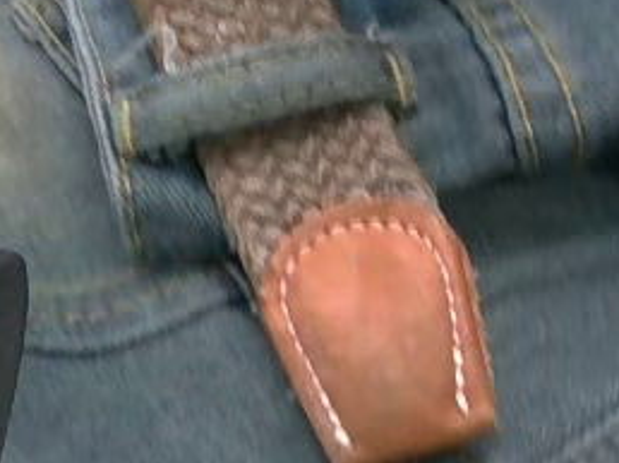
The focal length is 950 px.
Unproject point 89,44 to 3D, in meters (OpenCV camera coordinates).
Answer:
(-0.040, -0.034, 0.173)

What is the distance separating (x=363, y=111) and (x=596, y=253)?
4.7cm

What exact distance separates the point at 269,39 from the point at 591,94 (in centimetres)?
5.5

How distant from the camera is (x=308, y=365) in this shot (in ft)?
0.453

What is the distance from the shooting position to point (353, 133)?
156 mm

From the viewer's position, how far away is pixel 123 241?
0.161m

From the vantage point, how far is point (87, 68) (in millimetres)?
172

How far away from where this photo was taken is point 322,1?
0.556ft

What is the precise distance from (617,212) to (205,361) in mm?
77

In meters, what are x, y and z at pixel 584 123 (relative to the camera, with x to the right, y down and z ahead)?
(0.046, -0.018, 0.161)

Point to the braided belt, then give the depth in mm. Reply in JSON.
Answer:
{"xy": [238, 10], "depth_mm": 167}

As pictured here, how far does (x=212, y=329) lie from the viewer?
150mm

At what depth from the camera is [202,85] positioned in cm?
15.7

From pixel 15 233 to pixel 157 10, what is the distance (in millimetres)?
47

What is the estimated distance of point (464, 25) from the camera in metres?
0.177
